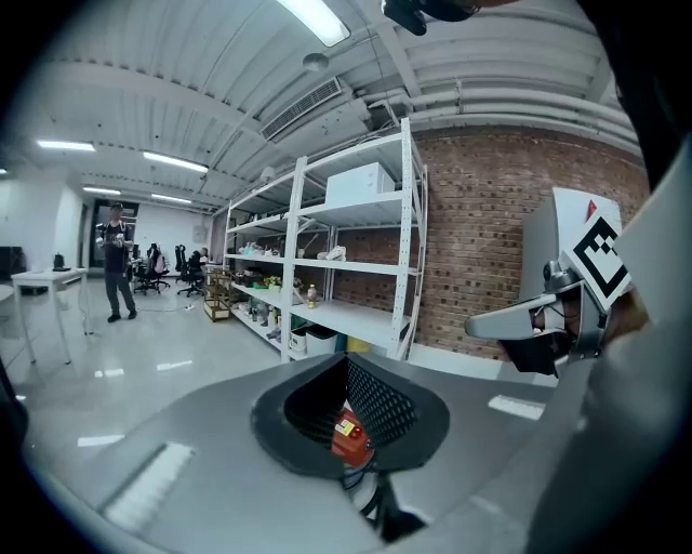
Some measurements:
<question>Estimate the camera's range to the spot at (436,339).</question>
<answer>127 centimetres.</answer>
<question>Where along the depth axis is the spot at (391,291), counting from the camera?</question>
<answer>151 centimetres.</answer>
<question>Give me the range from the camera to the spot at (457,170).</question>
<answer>115 centimetres.</answer>
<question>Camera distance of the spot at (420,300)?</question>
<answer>128 centimetres.</answer>
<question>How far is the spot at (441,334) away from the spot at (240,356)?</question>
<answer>190 centimetres.</answer>
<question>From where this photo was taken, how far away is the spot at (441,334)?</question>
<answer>125 centimetres.</answer>
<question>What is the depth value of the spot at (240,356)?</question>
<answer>136 centimetres.</answer>
